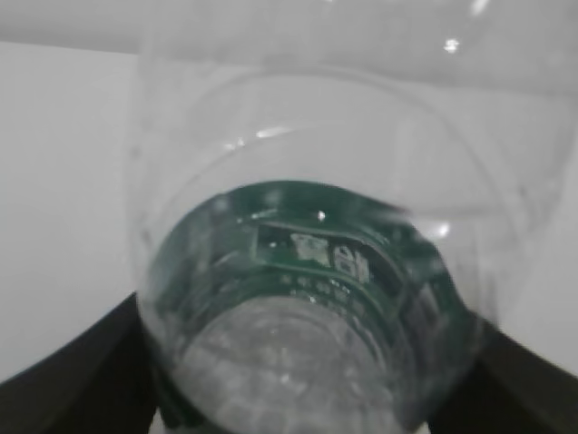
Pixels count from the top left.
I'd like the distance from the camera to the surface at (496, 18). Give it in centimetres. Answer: 31.9cm
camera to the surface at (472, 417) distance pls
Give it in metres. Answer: 0.084m
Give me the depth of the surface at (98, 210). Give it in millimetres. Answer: 207mm
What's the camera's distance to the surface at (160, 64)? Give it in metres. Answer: 0.323m
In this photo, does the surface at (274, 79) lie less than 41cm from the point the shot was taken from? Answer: Yes
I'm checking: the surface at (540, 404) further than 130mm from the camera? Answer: No
